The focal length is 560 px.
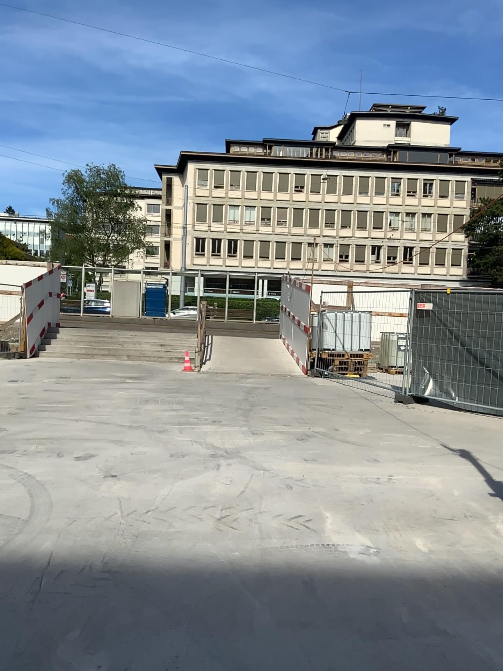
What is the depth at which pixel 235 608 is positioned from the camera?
2980 mm

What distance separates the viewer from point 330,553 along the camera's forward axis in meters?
3.66

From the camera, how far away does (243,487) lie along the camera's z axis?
481cm

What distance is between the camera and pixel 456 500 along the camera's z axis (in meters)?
4.75

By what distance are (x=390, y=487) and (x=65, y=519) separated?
276cm

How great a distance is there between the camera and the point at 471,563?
359 centimetres

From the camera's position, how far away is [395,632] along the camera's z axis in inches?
111

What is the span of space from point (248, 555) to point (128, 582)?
795mm

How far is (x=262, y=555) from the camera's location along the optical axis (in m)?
3.58

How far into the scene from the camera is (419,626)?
2.88 m

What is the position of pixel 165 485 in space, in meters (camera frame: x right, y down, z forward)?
(-0.73, 1.35, 4.80)

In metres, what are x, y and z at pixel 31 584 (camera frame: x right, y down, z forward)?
(-1.20, 1.41, 3.07)

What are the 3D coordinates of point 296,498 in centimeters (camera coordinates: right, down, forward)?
(38, 141, 464)

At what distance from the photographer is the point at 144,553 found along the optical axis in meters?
3.52
